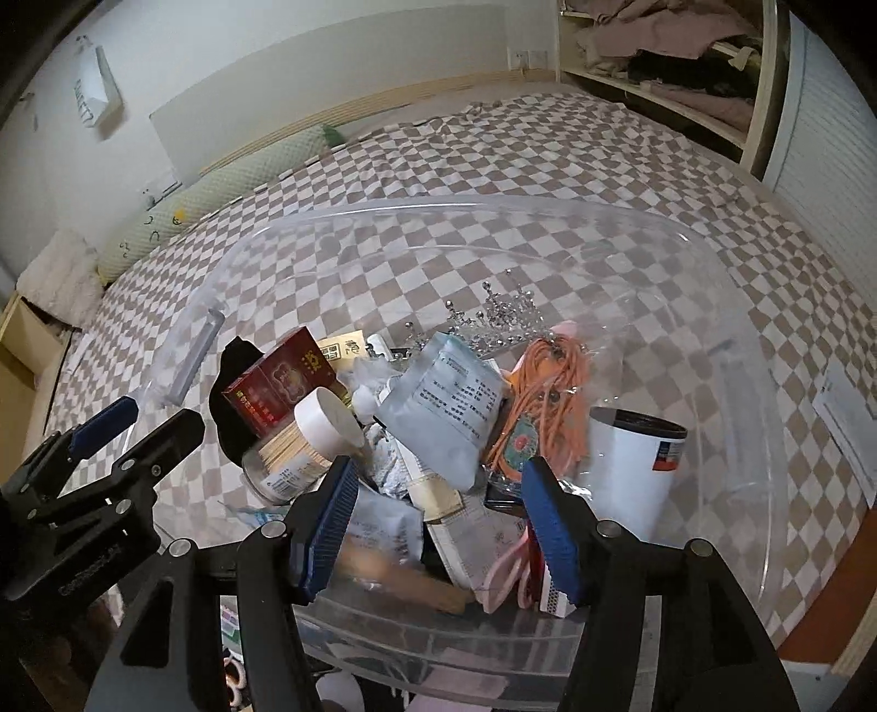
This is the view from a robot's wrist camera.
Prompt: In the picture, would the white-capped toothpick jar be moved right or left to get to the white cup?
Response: Right.

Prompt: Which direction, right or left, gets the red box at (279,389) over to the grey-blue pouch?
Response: Right.

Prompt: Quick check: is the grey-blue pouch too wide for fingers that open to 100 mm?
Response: No.

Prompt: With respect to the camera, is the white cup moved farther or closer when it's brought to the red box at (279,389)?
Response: Farther.

